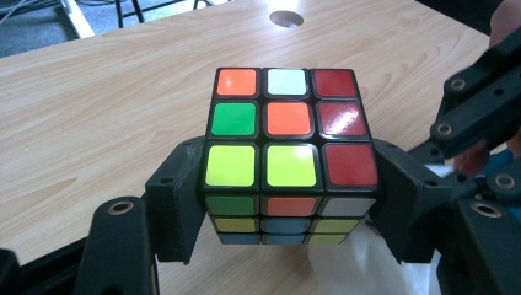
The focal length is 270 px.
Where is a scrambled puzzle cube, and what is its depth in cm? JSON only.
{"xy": [288, 177], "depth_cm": 7.3}
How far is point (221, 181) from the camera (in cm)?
7.2
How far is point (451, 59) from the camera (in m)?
0.359
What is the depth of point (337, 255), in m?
0.123
